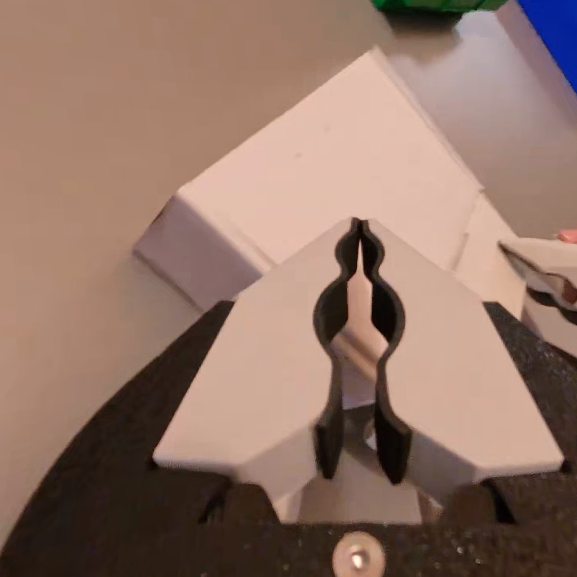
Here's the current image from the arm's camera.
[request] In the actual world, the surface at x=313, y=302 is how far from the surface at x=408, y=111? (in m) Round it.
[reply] Approx. 0.17 m.
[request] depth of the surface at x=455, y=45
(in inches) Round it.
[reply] Approx. 16 in.
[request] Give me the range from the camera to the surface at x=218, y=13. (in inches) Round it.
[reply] Approx. 10 in.
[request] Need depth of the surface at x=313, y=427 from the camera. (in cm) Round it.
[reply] Approx. 7 cm.
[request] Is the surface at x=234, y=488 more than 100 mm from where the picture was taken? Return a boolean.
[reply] False
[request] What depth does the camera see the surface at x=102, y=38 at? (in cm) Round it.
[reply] Approx. 20 cm.
